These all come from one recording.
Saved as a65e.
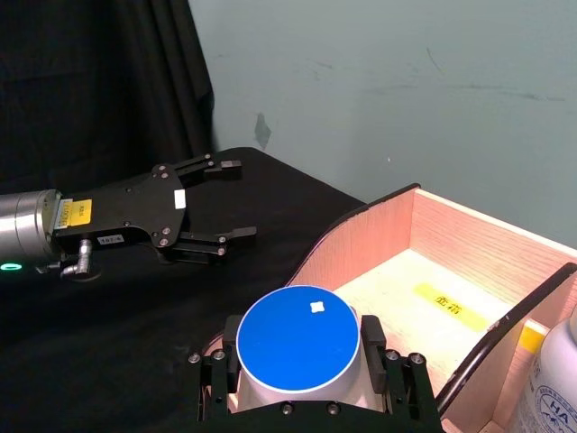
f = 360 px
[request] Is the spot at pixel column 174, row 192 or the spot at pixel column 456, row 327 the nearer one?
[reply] Comparing the spot at pixel column 174, row 192 and the spot at pixel column 456, row 327, the smaller distance from the camera belongs to the spot at pixel column 456, row 327.
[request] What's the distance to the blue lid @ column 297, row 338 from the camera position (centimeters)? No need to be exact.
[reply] The distance between the lens and the blue lid @ column 297, row 338 is 13 cm.
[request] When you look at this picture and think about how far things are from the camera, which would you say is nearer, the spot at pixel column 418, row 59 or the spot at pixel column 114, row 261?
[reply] Between the spot at pixel column 418, row 59 and the spot at pixel column 114, row 261, the one that comes first in depth is the spot at pixel column 418, row 59.
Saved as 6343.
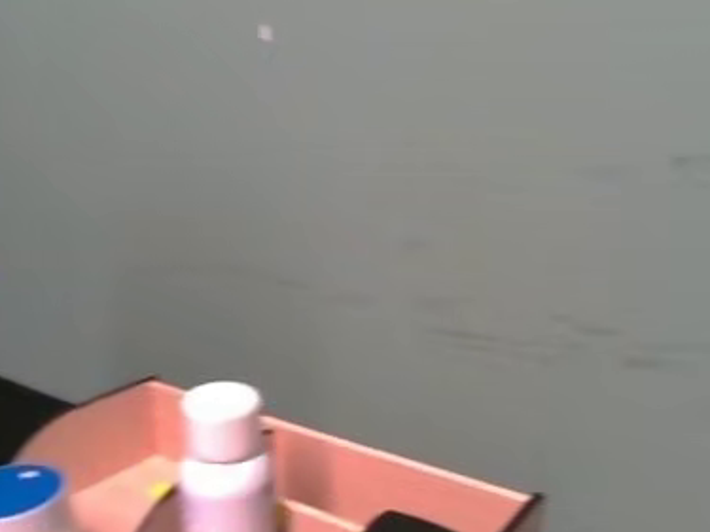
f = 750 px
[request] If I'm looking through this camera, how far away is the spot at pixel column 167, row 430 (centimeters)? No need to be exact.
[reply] The spot at pixel column 167, row 430 appears at a camera distance of 49 cm.
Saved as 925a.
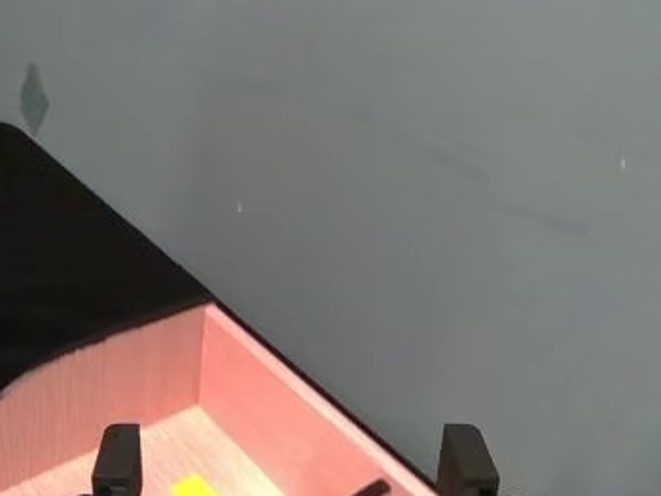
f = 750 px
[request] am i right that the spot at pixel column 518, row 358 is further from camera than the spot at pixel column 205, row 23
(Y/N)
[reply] N
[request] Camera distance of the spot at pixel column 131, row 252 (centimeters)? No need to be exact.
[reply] Looking through the camera, the spot at pixel column 131, row 252 is about 59 cm away.
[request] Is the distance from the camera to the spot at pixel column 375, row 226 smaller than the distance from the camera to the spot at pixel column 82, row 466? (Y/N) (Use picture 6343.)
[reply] N
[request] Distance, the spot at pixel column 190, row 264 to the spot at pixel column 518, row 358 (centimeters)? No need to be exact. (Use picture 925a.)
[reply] The spot at pixel column 190, row 264 and the spot at pixel column 518, row 358 are 29 cm apart.
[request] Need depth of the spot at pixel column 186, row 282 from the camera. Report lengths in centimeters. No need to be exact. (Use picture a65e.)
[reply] The image puts the spot at pixel column 186, row 282 at a depth of 41 cm.
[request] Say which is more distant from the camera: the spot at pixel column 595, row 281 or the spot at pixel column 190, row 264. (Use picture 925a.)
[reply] Of the spot at pixel column 595, row 281 and the spot at pixel column 190, row 264, the camera is farther from the spot at pixel column 190, row 264.
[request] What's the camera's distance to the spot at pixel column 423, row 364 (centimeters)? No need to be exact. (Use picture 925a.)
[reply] As far as I can tell, the spot at pixel column 423, row 364 is 43 cm from the camera.
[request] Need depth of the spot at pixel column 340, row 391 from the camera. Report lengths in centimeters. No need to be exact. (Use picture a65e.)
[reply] As far as I can tell, the spot at pixel column 340, row 391 is 12 cm from the camera.
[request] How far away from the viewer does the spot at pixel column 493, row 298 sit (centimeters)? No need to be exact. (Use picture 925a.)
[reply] In camera coordinates, the spot at pixel column 493, row 298 has a depth of 38 cm.
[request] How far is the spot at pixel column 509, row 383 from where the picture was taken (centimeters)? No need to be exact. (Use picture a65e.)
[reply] In camera coordinates, the spot at pixel column 509, row 383 has a depth of 18 cm.
